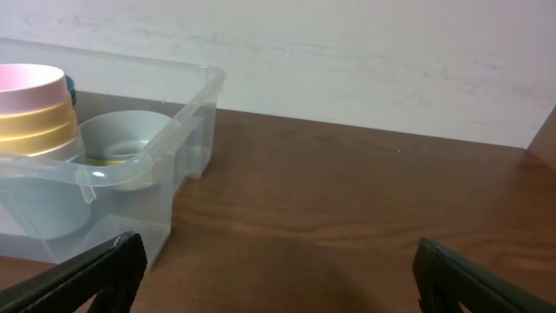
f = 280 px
Prompt: how much further does the gripper need to advance to be level with the container at (70,203)
1: 0.090 m
2: 0.134 m
3: 0.060 m
4: 0.041 m
Response: 1: 0.090 m

Prompt: how much further does the gripper need to advance to be level with the pink cup at (33,89)
1: 0.209 m
2: 0.132 m
Response: 2: 0.132 m

Prompt: how much further does the gripper need to advance to be level with the yellow cup at (23,124)
1: 0.123 m
2: 0.085 m
Response: 1: 0.123 m

